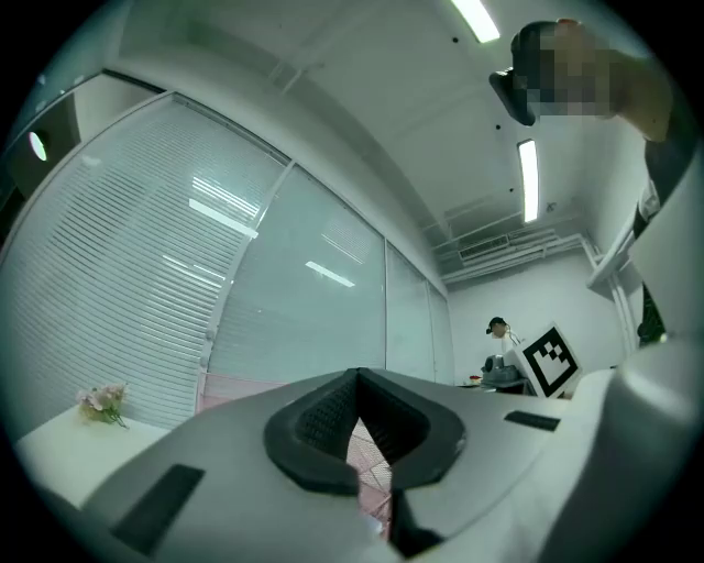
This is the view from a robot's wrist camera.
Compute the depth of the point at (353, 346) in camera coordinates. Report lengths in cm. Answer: 94 centimetres.
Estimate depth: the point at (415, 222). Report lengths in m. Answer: 2.45 metres.
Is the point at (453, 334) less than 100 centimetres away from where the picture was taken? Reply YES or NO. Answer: NO.
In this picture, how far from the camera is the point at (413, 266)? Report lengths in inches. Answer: 76 inches.
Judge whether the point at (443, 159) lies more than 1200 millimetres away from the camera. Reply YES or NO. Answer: YES.
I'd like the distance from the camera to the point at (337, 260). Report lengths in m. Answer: 1.04 metres.
